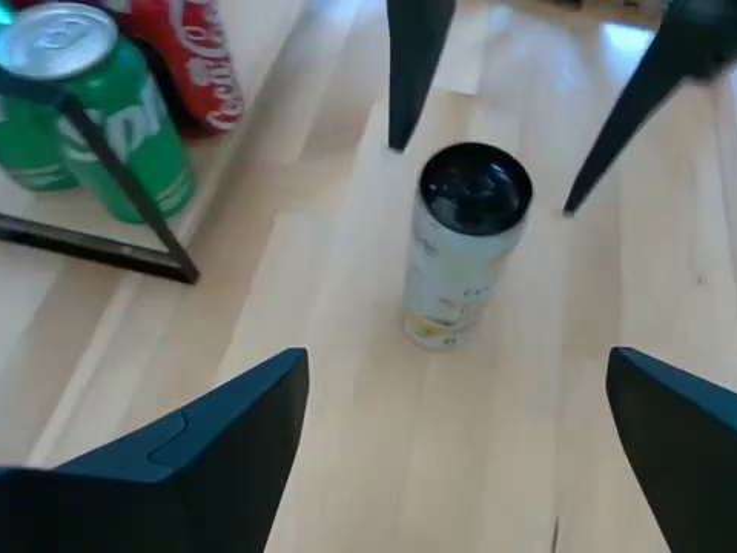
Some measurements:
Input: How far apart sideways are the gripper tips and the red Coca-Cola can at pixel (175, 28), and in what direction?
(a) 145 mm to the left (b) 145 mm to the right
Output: a
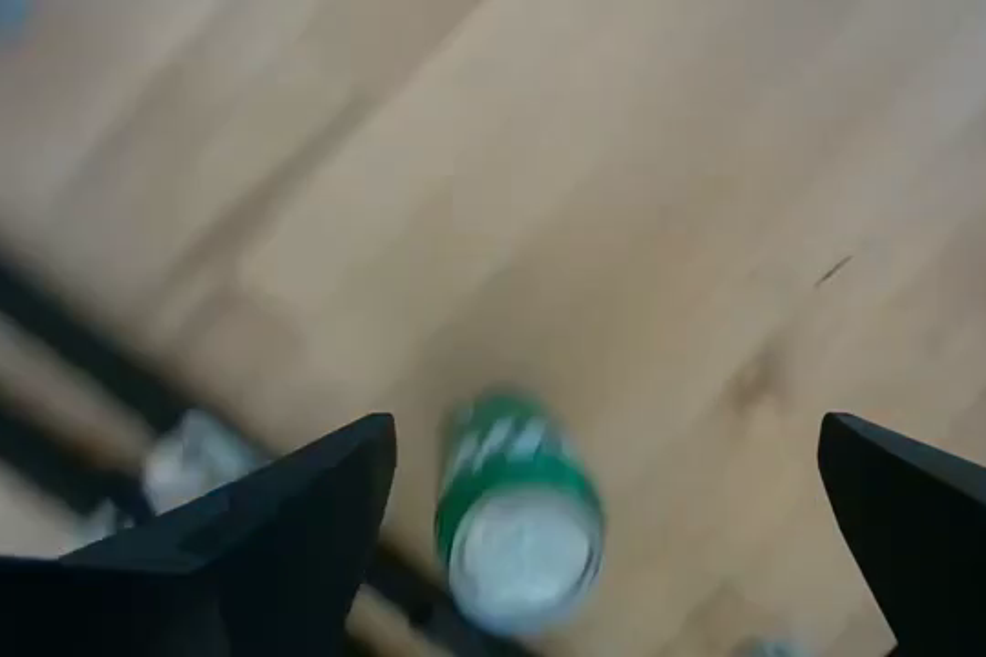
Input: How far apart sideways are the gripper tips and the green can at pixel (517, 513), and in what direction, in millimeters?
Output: 20 mm to the left.
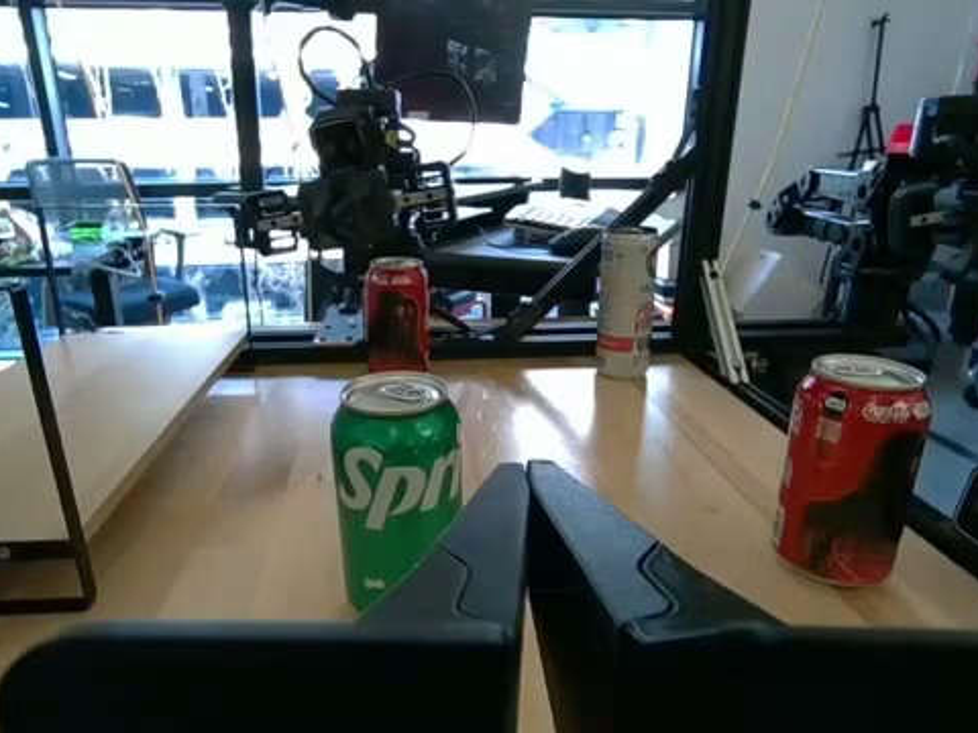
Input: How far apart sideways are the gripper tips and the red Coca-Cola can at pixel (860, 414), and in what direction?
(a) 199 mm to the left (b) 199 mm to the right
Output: b
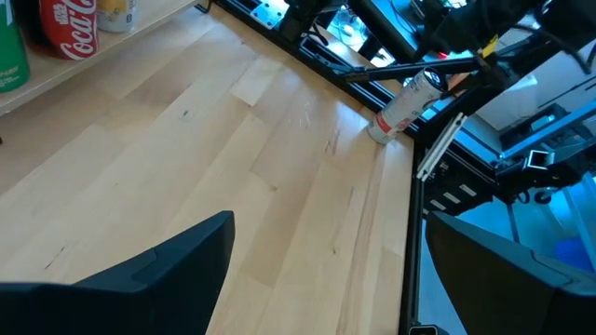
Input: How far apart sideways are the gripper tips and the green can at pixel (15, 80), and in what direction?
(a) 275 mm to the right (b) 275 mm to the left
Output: b
